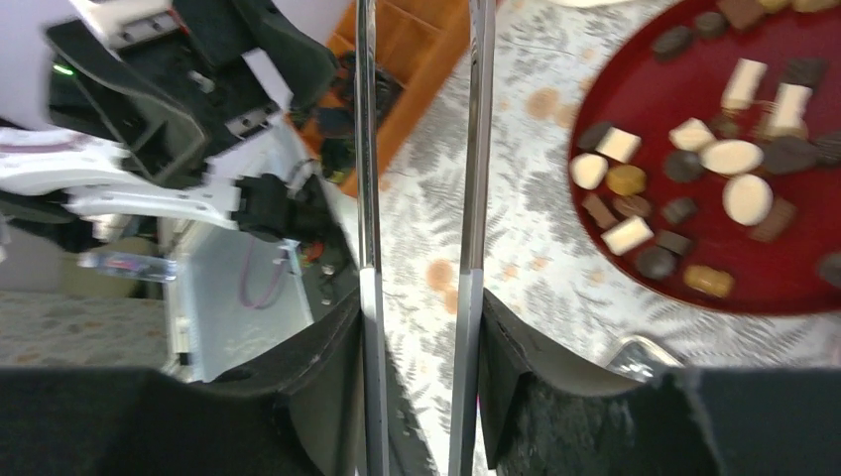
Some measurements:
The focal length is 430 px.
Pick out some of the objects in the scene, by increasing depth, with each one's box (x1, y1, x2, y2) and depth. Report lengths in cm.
dark chocolate piece: [763, 136, 819, 176], 32.8 cm
white chocolate piece: [767, 83, 812, 138], 33.1 cm
white chocolate piece: [723, 175, 774, 226], 33.8 cm
white chocolate piece: [700, 140, 764, 176], 35.0 cm
white chocolate piece: [721, 59, 768, 111], 35.4 cm
dark chocolate piece: [657, 231, 693, 257], 35.9 cm
dark chocolate piece: [661, 197, 698, 225], 36.0 cm
dark chocolate piece: [635, 246, 677, 281], 36.7 cm
dark chocolate piece: [663, 150, 705, 183], 37.1 cm
white chocolate piece: [669, 118, 716, 152], 37.3 cm
dark chocolate piece: [694, 12, 729, 40], 38.6 cm
white chocolate piece: [601, 216, 654, 256], 38.6 cm
dark chocolate piece: [652, 26, 693, 62], 40.2 cm
white chocolate piece: [596, 128, 642, 164], 40.8 cm
red round tray: [569, 0, 841, 315], 41.8 cm
white chocolate piece: [569, 154, 608, 190], 42.4 cm
dark chocolate piece: [577, 121, 614, 153], 42.9 cm

